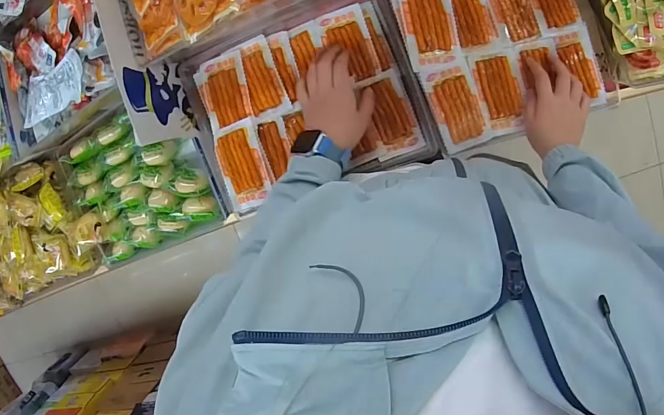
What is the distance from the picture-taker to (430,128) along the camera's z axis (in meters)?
0.56

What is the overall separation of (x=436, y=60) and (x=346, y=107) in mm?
141

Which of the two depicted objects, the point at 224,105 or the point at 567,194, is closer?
the point at 567,194

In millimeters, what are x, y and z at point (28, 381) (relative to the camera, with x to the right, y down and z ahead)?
(-1979, 1073, 1995)

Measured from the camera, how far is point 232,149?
0.57m

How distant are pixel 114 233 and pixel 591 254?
708mm

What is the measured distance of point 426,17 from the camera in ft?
1.67

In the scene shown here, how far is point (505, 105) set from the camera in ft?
1.77

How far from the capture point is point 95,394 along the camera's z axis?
124.8 centimetres

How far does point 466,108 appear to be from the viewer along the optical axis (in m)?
0.54

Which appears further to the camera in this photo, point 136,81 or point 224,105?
point 224,105

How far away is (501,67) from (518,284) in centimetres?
42.0

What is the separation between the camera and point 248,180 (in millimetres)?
577

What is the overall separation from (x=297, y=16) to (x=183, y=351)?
0.47m

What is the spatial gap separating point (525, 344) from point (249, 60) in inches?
20.16

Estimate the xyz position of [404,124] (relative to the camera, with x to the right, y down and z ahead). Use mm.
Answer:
(101, -118, 579)

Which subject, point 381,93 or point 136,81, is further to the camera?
point 381,93

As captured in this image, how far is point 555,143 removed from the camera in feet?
1.67

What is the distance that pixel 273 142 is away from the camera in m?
0.58

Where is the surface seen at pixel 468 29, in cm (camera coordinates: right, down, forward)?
(18.4, -24.6, 51.6)

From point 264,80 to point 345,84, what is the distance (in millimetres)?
120
